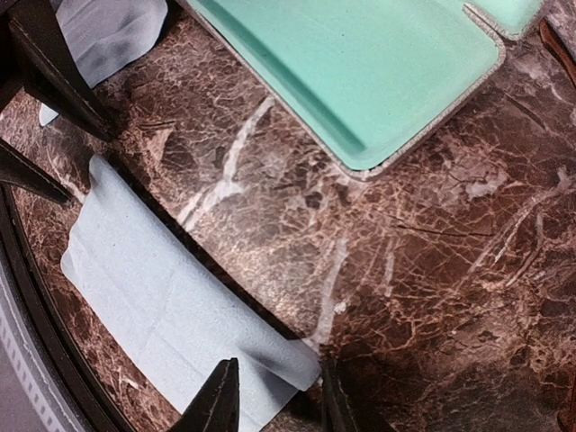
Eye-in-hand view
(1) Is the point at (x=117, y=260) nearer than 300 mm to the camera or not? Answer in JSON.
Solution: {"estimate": true}
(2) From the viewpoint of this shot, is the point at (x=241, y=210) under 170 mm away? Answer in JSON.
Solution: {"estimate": true}
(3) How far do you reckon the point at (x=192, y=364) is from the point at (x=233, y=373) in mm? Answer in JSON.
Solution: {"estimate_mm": 35}
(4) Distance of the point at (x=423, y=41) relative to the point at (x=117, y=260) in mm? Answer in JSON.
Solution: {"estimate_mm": 154}
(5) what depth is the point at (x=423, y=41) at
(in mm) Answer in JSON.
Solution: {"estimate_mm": 86}
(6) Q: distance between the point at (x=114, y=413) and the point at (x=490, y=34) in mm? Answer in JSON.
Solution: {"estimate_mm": 239}
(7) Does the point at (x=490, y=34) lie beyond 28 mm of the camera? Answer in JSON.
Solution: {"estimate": true}
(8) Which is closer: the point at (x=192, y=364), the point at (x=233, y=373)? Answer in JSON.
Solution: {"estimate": "point at (x=233, y=373)"}
